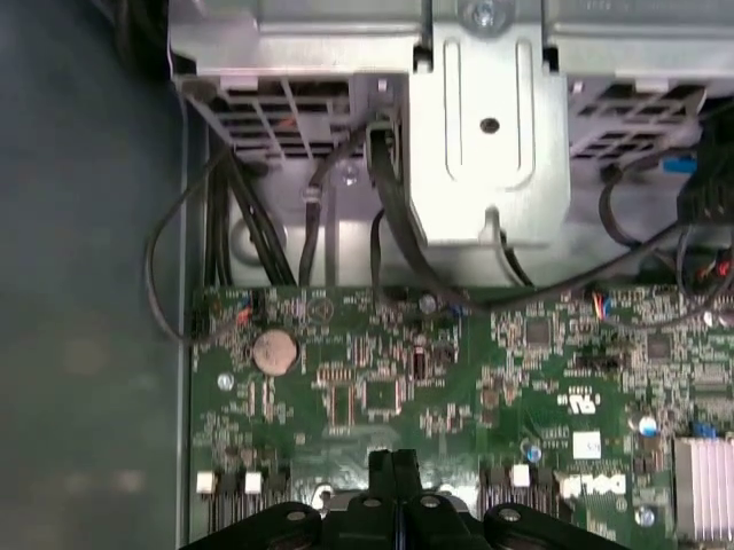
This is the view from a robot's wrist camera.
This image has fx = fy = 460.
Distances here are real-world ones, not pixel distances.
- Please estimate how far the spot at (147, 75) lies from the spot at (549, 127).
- I get 5.7 inches.
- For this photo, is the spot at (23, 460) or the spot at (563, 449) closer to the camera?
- Looks like the spot at (23, 460).
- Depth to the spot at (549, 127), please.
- Estimated at 5.4 inches.
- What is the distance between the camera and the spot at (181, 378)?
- Estimated at 8.1 inches.
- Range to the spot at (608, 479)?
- Roughly 8.3 inches from the viewpoint.
